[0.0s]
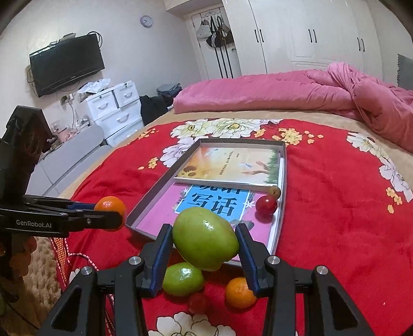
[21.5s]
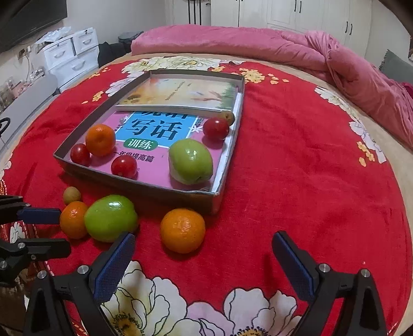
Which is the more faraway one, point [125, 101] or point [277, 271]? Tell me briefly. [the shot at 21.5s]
Point [125, 101], it's more distant.
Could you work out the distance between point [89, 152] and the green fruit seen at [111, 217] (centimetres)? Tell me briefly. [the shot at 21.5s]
About 11.1 centimeters, straight-line.
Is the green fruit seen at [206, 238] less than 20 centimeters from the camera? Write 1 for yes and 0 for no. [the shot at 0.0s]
1
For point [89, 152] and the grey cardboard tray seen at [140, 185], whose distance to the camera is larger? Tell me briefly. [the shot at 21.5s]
The more distant is point [89, 152].
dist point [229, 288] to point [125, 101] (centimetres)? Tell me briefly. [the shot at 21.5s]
About 32.2 centimeters.
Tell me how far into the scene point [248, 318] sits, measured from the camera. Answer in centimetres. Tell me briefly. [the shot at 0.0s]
Its depth is about 12.2 centimeters.
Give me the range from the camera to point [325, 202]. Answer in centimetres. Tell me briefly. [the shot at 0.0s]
That's 22.0 centimeters.
